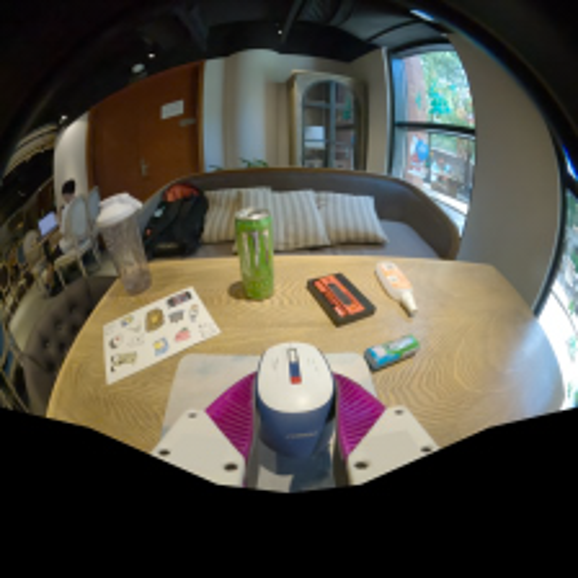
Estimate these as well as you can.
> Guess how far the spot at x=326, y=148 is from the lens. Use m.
2.08 meters
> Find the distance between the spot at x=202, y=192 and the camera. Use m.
1.33 meters
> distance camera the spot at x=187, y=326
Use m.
0.35 meters
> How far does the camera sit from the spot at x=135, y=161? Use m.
2.12 meters
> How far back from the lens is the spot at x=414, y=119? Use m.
1.40 meters
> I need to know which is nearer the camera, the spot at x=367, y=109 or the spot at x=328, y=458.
the spot at x=328, y=458
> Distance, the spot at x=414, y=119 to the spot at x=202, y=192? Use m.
2.00 meters
